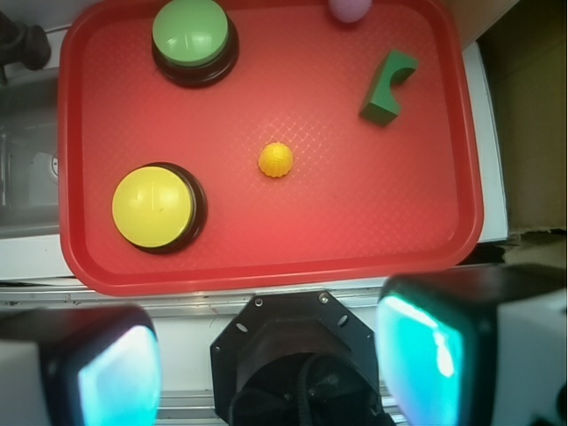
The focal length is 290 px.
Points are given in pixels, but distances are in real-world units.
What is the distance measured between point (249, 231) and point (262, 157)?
0.072 m

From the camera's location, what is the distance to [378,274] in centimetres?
27.4

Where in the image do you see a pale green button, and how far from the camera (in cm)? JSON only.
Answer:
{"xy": [193, 37], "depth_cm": 26.2}

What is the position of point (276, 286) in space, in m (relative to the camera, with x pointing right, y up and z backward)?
(0.006, -0.065, -0.277)

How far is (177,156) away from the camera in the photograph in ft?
0.948

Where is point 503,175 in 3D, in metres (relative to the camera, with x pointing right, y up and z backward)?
(0.257, 0.046, -0.304)

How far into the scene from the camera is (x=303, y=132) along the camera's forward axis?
0.290 meters

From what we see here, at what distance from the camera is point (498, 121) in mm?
302

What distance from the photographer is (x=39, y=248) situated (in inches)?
11.66

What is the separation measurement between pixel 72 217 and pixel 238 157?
0.173 m

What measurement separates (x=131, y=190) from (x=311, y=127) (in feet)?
0.587

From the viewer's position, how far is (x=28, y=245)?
0.297m

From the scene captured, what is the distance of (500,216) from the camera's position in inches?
11.84

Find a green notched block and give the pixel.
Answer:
(388, 87)

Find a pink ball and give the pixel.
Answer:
(347, 10)

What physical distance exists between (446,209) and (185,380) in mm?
317

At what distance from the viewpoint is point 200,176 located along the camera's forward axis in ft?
0.946
